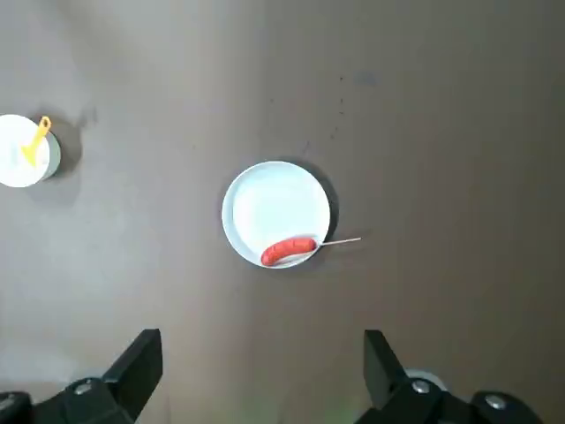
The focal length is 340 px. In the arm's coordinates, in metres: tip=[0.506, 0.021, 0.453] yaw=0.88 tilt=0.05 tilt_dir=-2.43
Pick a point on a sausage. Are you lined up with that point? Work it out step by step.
Sausage: pixel (297, 245)
Spot straight below the gripper: (292, 217)
Offset right in the image ~ 0.008 m
Offset up in the image ~ -0.044 m
Image right, in the arm's axes = (cos(yaw), sin(yaw)) = (cos(0.88), sin(0.88)) = (0.637, 0.771)
Image up, in the arm's axes = (-sin(yaw), cos(yaw)) = (-0.771, 0.637)
Move = offset right * image right + offset up * image up = 0.008 * (0.637, 0.771) + (-0.044) * (-0.771, 0.637) = (0.039, -0.022) m
New position = tip + move = (0.506, 0.021) + (0.039, -0.022) = (0.545, -0.001) m
Length of the move = sqrt(0.039**2 + (-0.022)**2) = 0.045 m
Lined up (within 0.02 m)? 0.045 >= 0.02, so no
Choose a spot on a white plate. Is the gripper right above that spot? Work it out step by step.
White plate: pixel (275, 202)
Spot straight below the gripper: (292, 217)
Offset right in the image ~ -0.029 m
Offset up in the image ~ 0.025 m
Image right, in the arm's axes = (cos(yaw), sin(yaw)) = (cos(0.88), sin(0.88)) = (0.637, 0.771)
Image up, in the arm's axes = (-sin(yaw), cos(yaw)) = (-0.771, 0.637)
Move = offset right * image right + offset up * image up = -0.029 * (0.637, 0.771) + 0.025 * (-0.771, 0.637) = (-0.038, -0.006) m
New position = tip + move = (0.506, 0.021) + (-0.038, -0.006) = (0.468, 0.015) m
Length of the move = sqrt((-0.038)**2 + (-0.006)**2) = 0.038 m
Lined up (within 0.02 m)? 0.038 >= 0.02, so no
